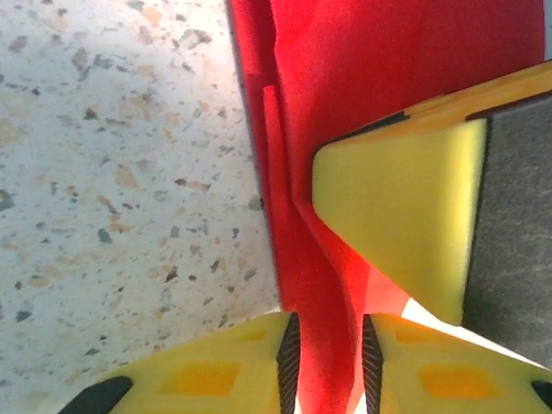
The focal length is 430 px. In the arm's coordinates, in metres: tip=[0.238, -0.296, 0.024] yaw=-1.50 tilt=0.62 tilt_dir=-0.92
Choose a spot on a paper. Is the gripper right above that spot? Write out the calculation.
Paper: pixel (391, 23)
Going straight down, the gripper lands at: (304, 311)
Error right in the image ≈ 0.023 m
Error up in the image ≈ 0.069 m
Image right, in the arm's axes = (cos(yaw), sin(yaw)) = (cos(-1.50), sin(-1.50)) = (0.071, -0.997)
Image up, in the arm's axes = (-sin(yaw), cos(yaw)) = (0.997, 0.071)
Move = error right × image right + error up × image up = 0.023 × (0.071, -0.997) + 0.069 × (0.997, 0.071) = (0.070, -0.018) m
Goal = tip + move = (0.238, -0.296) + (0.070, -0.018) = (0.308, -0.314) m
Distance to move = √(0.070² + (-0.018)²) = 0.072 m
Lined up (within 0.02 m)? 0.072 ≥ 0.02, so no
